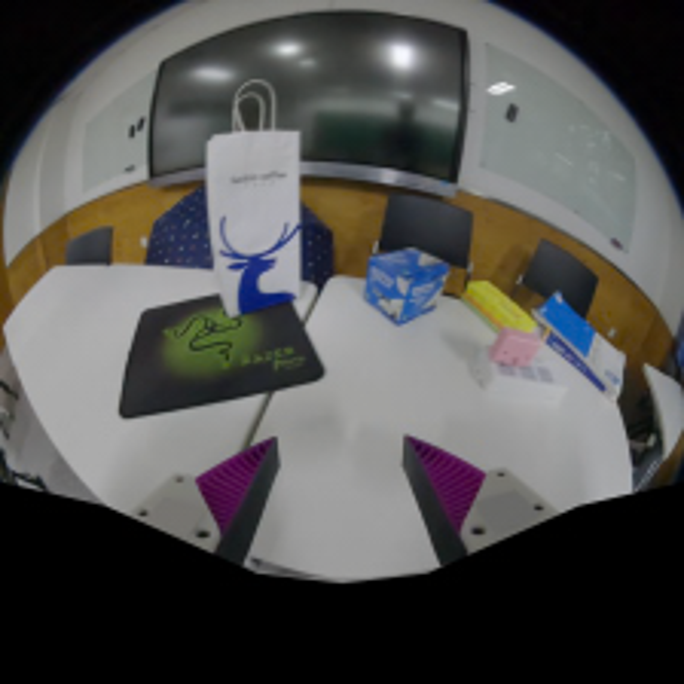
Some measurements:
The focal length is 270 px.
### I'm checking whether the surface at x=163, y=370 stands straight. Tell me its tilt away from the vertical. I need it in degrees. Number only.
90

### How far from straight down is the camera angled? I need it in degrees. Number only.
49

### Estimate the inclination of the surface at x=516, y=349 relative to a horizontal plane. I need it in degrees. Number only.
85

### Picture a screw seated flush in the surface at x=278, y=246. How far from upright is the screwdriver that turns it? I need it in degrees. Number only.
88

